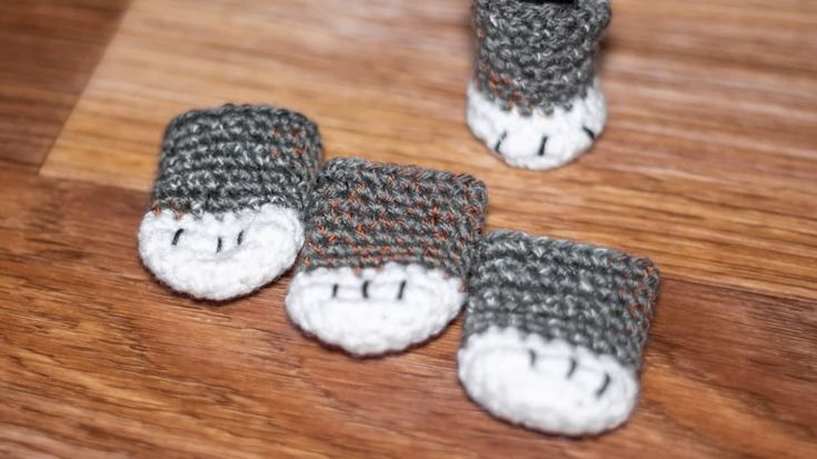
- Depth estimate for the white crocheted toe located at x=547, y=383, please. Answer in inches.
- 16.3in.
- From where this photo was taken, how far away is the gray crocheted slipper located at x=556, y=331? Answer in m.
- 0.422m.
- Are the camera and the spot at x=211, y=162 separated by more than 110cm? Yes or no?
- No.
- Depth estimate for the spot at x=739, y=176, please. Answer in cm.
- 48.7cm.
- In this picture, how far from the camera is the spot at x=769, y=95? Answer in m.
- 0.507m.
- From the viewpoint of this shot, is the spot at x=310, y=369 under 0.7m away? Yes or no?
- Yes.
